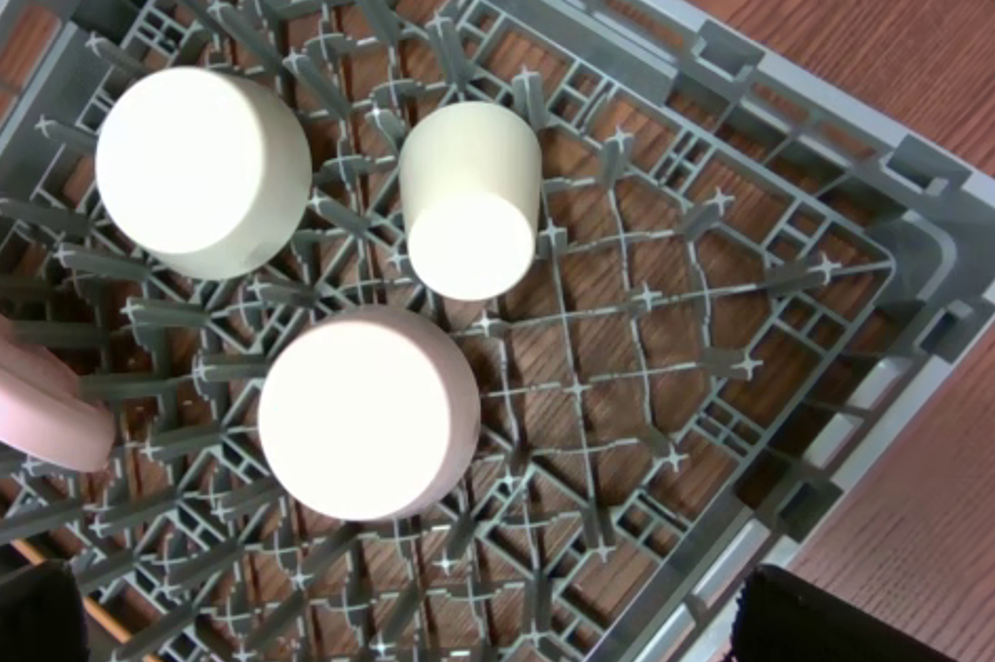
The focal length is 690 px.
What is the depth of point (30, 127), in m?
0.42
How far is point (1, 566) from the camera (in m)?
0.45
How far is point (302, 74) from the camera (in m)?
0.35
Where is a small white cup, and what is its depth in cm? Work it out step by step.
Pixel: (205, 150)
Edges: (115, 109), (295, 229)
Apparent size = sqrt((295 - 115)^2 + (229 - 109)^2) = 216 px
Real size ≈ 11.3 cm
Depth = focal length * real size / apparent size = 690 * 11.3 / 216 = 36.1 cm
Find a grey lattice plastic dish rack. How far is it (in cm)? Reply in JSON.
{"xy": [772, 397], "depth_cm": 37.2}
